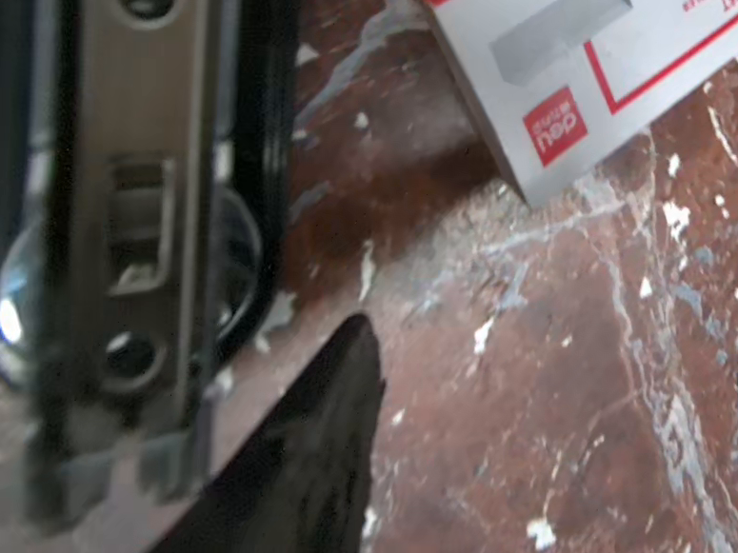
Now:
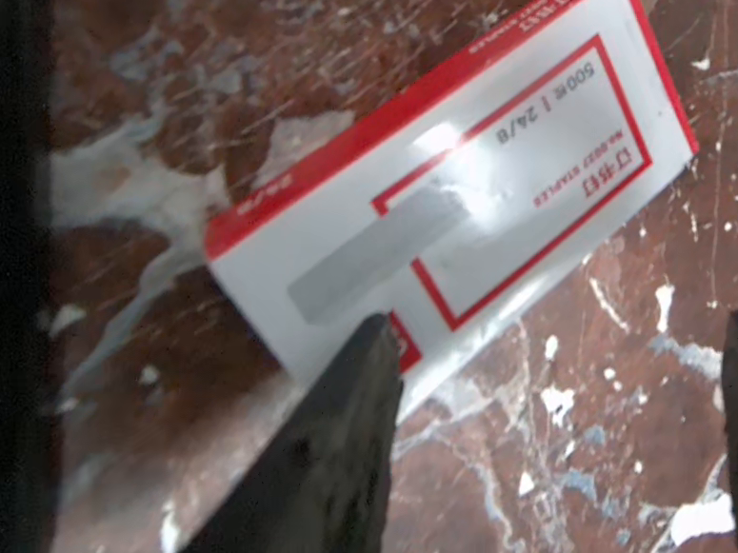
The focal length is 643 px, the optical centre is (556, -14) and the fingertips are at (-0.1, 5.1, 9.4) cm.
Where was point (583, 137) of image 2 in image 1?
out of view
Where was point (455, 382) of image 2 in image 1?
[595, 179]
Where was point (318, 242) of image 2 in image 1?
[516, 8]
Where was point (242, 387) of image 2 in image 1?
[432, 149]
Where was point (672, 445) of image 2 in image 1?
out of view
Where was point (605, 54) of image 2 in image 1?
out of view
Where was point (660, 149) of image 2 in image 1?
out of view
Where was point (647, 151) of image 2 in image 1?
out of view
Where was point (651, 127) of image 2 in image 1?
out of view
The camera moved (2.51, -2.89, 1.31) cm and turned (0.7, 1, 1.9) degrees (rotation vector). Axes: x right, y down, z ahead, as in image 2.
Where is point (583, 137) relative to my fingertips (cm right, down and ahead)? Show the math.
Match in image 1: out of view, so can't triangulate
Depth by eye ≈ 11.0 cm
Right of the camera ≈ 0.5 cm
Down from the camera ≈ 2.4 cm
Offset = (right, down, depth) - fingertips = (0.5, 2.4, 11.0) - (-0.1, 5.1, 9.4) = (0.6, -2.7, 1.6) cm
Is that point where the fingertips would close? no
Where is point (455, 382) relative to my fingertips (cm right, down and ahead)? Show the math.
Match in image 1: (595, 179)
Lens distortion: small
Without the rotation = (595, 179) rotated by (-0.7, -1, -1.9) degrees = (590, 186)
Parallax in y = 186 - 382 = -196 px
Pixels from centre = 186 - (-14) = 200 px
Depth = (focal length × move down - pixels from centre × move ahead) / parallax = (643 × (-2.89) - 200 × 1.31) / (-196) = (-1858.27 - 262) / (-196) = -2120.27 / (-196) = 10.8 cm
Right of the camera ≈ -1.7 cm
Down from the camera ≈ 6.2 cm
Offset = (right, down, depth) - fingertips = (-1.7, 6.2, 10.8) - (-0.1, 5.1, 9.4) = (-1.6, 1.1, 1.4) cm
Is that point where the fingertips would close? maybe
